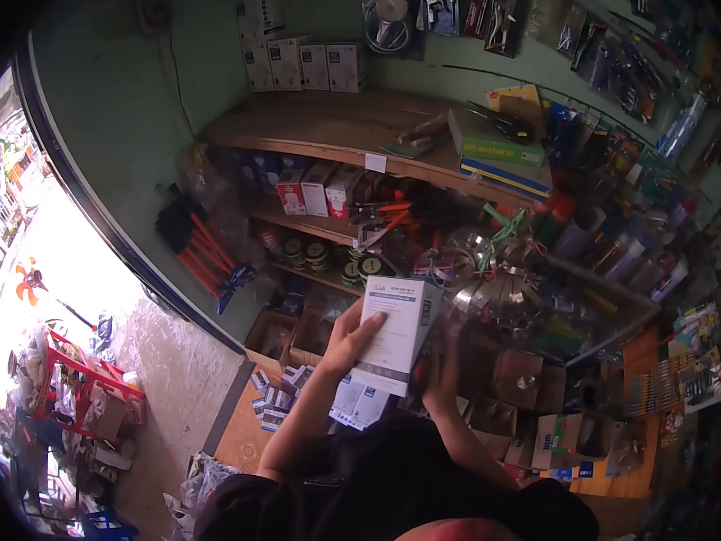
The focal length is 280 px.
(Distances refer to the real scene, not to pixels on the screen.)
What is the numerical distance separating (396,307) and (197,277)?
83.1 centimetres

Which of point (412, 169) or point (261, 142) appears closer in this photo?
point (412, 169)

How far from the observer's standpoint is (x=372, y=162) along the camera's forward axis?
59.9 centimetres

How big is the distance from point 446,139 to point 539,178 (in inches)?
9.24

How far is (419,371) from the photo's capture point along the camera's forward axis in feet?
1.316

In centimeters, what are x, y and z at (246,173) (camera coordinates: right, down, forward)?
(-45.5, -38.4, 99.2)

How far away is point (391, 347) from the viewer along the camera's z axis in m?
0.421

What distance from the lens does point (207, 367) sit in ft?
5.339

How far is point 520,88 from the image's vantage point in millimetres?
613

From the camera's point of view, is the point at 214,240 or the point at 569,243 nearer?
the point at 569,243

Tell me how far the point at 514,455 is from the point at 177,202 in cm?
192.5

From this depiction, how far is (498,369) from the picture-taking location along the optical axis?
1.317 metres

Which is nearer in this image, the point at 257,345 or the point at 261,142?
the point at 261,142

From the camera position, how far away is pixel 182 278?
0.881 m

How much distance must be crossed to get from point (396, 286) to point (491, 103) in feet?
2.379

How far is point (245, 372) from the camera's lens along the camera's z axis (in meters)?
1.591

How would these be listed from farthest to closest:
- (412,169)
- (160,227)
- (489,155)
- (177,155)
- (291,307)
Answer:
(291,307), (160,227), (177,155), (412,169), (489,155)

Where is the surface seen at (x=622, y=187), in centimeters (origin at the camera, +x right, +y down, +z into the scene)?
(90.7, -30.1, 60.9)

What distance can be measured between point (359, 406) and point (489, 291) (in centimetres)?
65.4

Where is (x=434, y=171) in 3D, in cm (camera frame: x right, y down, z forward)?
(15.5, -21.2, 55.1)

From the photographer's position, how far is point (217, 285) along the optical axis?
102.4 centimetres

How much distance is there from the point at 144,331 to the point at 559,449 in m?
2.864

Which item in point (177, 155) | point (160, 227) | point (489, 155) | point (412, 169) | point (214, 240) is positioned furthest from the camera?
point (214, 240)
